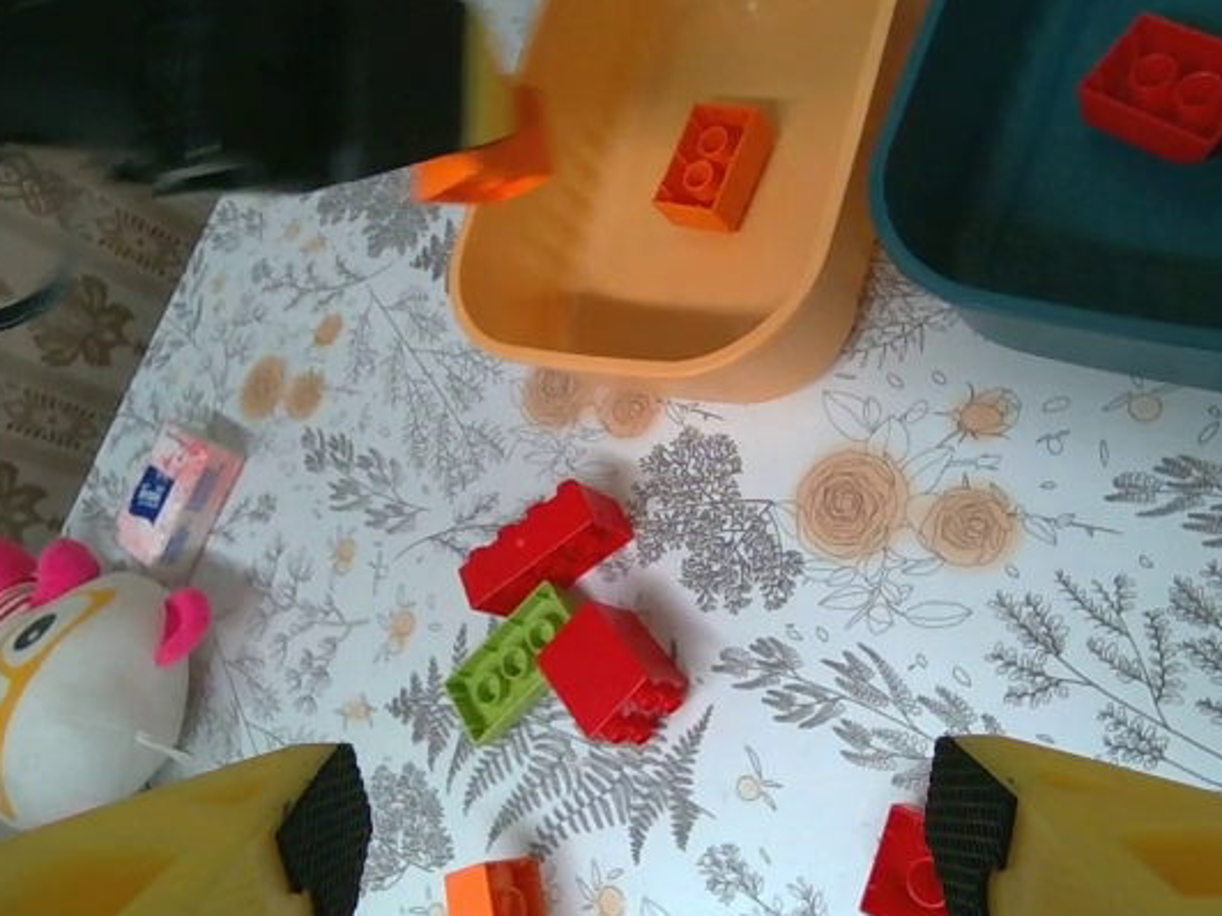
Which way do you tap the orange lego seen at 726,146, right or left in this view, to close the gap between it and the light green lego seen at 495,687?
left
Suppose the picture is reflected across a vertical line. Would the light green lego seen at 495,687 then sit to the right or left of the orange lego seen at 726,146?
right
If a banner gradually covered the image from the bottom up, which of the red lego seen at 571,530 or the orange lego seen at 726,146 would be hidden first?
the red lego
